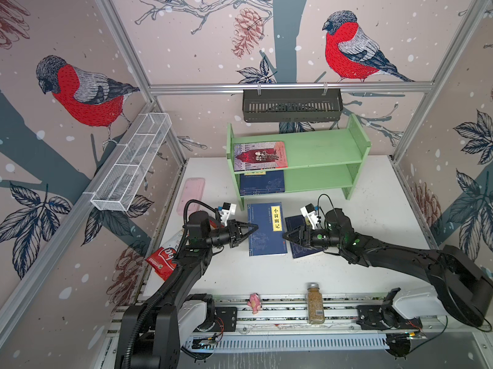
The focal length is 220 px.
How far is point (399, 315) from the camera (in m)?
0.631
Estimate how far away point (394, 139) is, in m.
1.190
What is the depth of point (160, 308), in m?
0.432
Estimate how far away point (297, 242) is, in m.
0.707
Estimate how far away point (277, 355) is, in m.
0.684
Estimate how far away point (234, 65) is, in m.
0.898
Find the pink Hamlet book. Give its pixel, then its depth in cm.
(249, 156), 84.2 cm
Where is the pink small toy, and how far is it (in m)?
(254, 302), 0.759 m
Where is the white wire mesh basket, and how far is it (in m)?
(128, 166), 0.776 m
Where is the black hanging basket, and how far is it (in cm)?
(277, 105), 107.6 cm
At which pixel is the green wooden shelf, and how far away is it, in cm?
(324, 159), 86.1 cm
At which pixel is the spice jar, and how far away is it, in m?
(315, 305), 0.727 m
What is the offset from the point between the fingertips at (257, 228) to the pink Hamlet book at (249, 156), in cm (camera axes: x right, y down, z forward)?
-3.7, -25.6, 7.0
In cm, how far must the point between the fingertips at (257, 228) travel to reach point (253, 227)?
1.6
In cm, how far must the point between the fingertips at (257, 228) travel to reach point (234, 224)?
8.8
